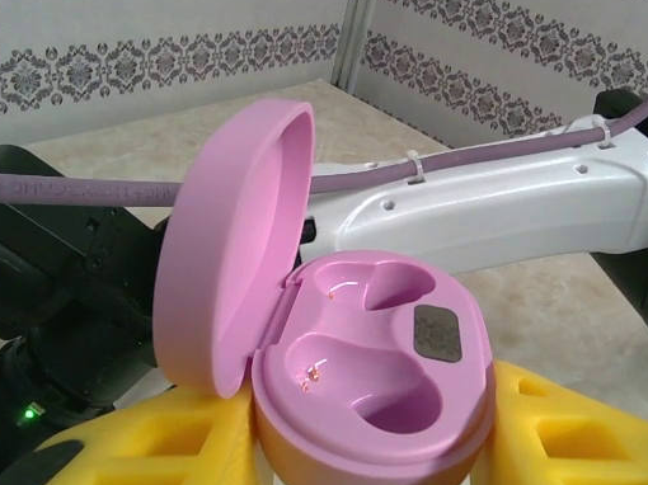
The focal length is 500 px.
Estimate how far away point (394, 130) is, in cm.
86.9
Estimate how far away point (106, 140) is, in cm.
62.3
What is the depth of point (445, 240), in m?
0.231
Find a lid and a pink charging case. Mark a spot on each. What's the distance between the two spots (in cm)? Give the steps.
Lid: at (231, 240), depth ≈ 6.6 cm
Pink charging case: at (361, 345), depth ≈ 8.5 cm
Difference across the image ≈ 2.5 cm
Depth difference = 8.5 − 6.6 = 1.9 cm
Distance = √(difference across the image² + depth difference²) = √(2.5² + 1.9²) = 3.1 cm
